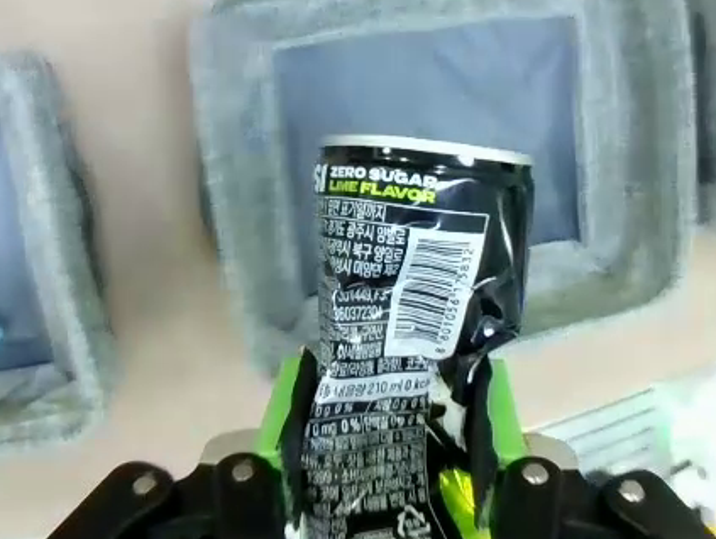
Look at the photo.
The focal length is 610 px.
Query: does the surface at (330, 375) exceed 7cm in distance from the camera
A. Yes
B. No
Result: A.
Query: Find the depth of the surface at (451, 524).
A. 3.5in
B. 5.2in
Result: B.
